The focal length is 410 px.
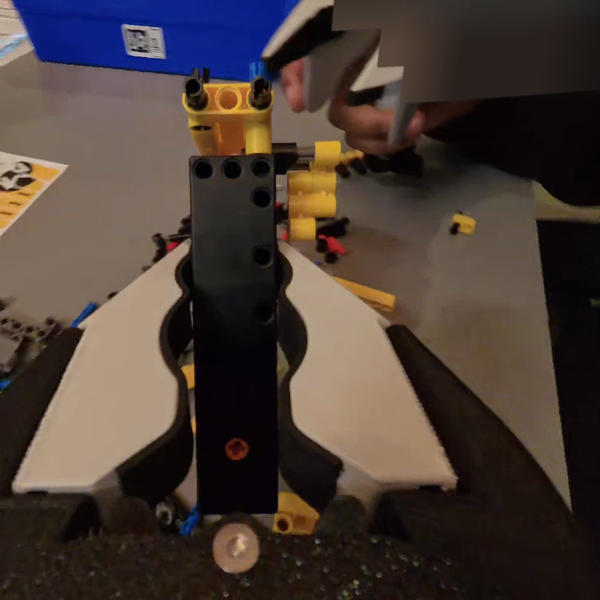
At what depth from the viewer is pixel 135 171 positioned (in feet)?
1.03

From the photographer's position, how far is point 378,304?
25.5 centimetres

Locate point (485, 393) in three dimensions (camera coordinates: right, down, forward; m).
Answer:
(0.093, 0.047, 0.233)

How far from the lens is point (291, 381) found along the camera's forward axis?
0.08m

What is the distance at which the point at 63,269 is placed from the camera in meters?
0.24

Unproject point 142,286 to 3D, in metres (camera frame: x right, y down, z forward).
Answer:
(-0.042, -0.004, 0.102)

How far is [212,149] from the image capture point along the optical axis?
0.418 ft

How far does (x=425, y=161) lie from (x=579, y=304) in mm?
192

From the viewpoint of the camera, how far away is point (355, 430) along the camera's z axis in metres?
0.07

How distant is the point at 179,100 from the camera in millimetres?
392

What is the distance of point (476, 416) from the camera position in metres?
0.08

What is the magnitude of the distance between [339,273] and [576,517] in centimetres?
16.9

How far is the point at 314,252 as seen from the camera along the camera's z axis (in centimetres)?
28.2

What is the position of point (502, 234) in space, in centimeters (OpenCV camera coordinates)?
(13.9, -4.8, 31.5)

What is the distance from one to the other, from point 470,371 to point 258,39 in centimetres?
35.2
